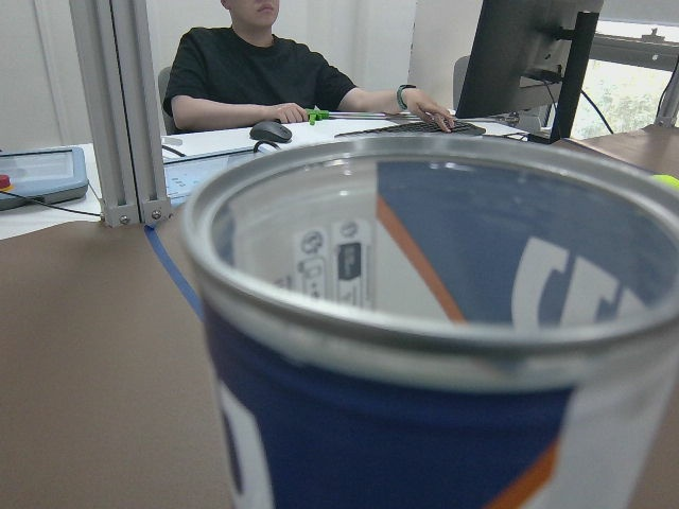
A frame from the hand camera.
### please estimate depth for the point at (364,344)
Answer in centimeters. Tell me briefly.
Approximately 9.6 cm.

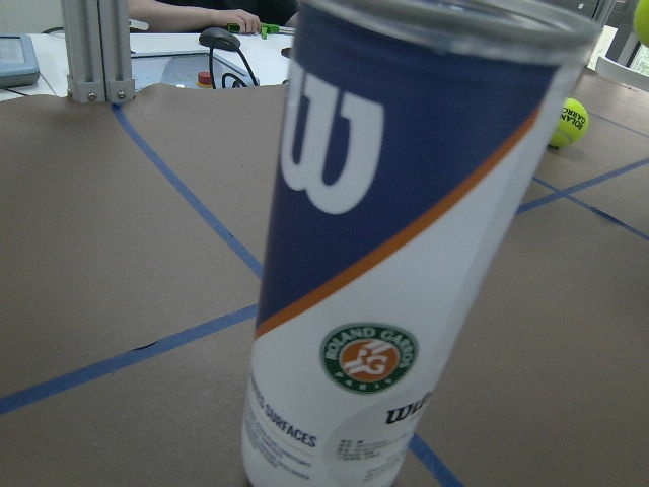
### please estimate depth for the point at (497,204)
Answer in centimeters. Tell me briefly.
Approximately 11.5 cm.

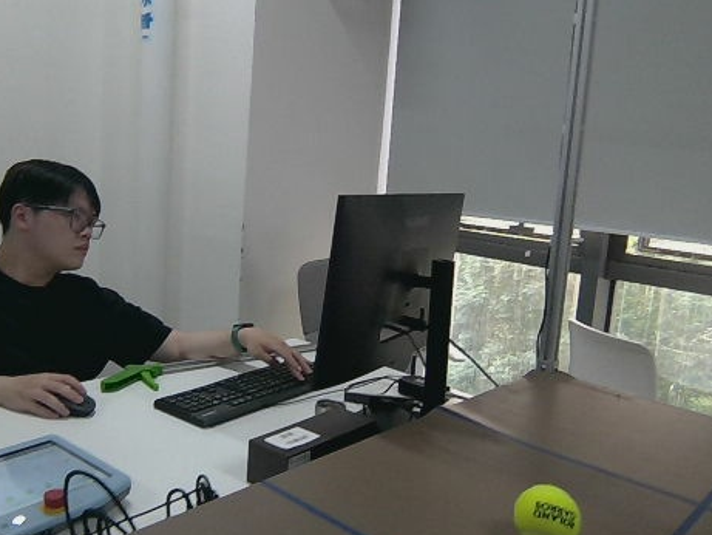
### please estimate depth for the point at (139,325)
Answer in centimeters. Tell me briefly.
Approximately 163.8 cm.

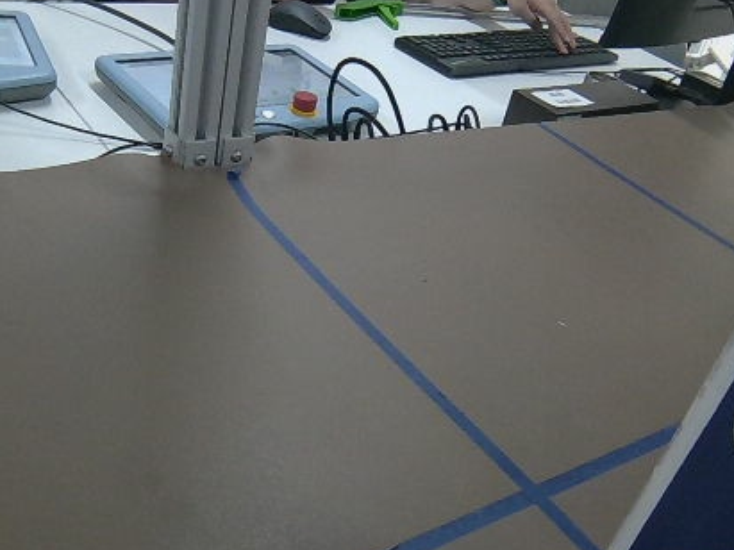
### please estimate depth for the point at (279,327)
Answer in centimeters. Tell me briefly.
Approximately 51.3 cm.

